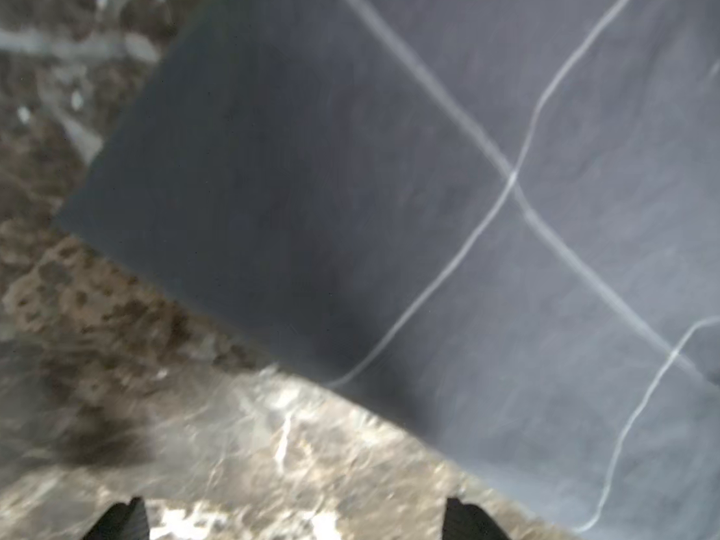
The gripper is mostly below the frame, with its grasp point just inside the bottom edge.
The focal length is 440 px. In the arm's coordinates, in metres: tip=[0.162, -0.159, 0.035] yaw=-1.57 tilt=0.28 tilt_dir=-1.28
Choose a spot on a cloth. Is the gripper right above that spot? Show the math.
Cloth: at (500, 150)
Going straight down, the gripper lands at: (281, 447)
Offset right in the picture ≈ 0.044 m
Offset up in the picture ≈ 0.071 m
Picture right, in the arm's axes = (cos(yaw), sin(yaw)) = (cos(-1.57), sin(-1.57)) = (0.001, -1.000)
Picture up, in the arm's axes = (-sin(yaw), cos(yaw)) = (1.000, 0.001)
Move = offset right * picture right + offset up * picture up = 0.044 * (0.001, -1.000) + 0.071 * (1.000, 0.001) = (0.071, -0.044) m
New position = tip + move = (0.162, -0.159) + (0.071, -0.044) = (0.233, -0.203) m
Length of the move = sqrt(0.071^2 + (-0.044)^2) = 0.084 m
Lined up (within 0.02 m)? 0.084 >= 0.02, so no
